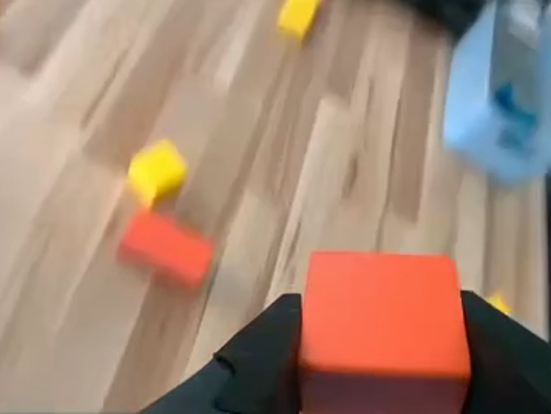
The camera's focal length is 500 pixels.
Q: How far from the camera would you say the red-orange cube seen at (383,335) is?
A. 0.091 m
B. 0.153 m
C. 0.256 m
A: A. 0.091 m
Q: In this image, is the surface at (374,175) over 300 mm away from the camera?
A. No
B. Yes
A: B. Yes
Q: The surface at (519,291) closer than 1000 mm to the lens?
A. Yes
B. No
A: A. Yes
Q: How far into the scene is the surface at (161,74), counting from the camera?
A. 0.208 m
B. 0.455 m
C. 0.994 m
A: B. 0.455 m
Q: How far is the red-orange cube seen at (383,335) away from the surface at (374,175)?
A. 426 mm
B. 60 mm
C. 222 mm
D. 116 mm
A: A. 426 mm
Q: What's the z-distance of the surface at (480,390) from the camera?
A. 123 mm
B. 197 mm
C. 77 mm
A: C. 77 mm
